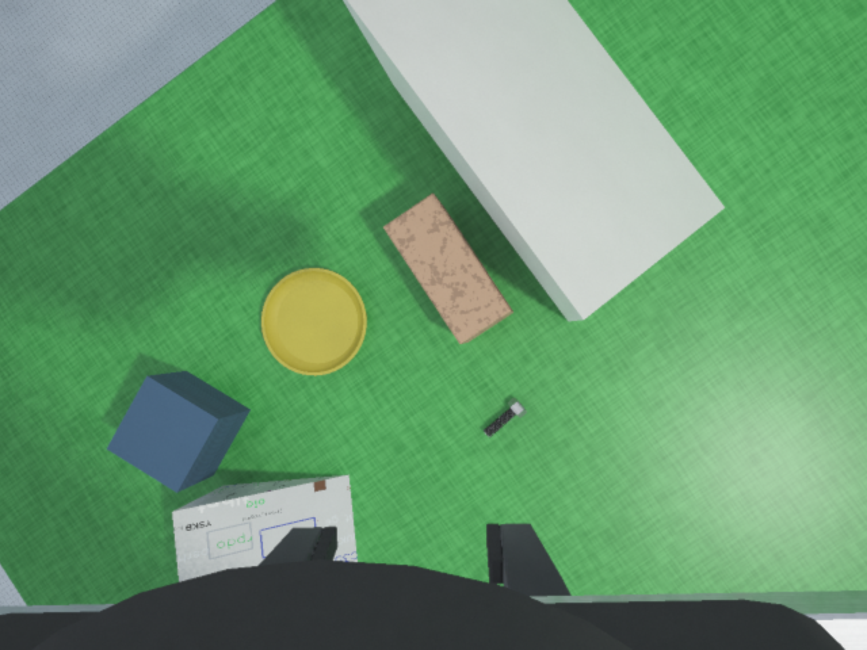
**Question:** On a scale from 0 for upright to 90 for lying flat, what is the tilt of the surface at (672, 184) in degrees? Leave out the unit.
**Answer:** 37

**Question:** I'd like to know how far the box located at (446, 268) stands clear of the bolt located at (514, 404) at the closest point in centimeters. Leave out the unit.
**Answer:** 3.8

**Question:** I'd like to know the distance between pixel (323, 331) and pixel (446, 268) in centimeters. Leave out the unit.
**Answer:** 9.1

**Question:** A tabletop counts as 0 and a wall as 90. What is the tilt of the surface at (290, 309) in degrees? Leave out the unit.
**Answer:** 0

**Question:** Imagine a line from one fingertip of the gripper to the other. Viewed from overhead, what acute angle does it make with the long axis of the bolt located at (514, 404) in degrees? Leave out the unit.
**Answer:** 40

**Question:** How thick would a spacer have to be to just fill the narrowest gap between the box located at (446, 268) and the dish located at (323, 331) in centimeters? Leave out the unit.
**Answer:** 3.4

